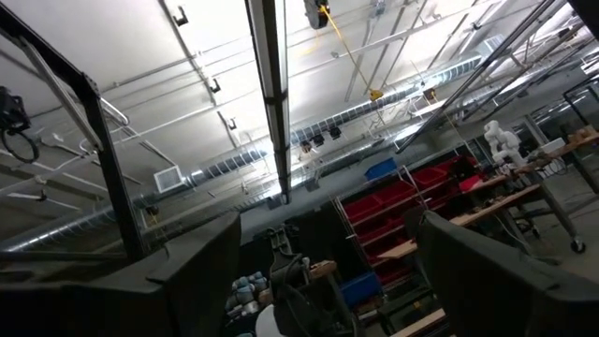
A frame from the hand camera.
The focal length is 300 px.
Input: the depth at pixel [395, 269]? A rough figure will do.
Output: 12ft.
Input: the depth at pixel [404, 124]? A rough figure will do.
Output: 17ft.
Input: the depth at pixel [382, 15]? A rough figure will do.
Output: 11ft.
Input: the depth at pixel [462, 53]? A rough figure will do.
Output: 15ft.
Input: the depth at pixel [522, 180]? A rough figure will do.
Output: 11ft.
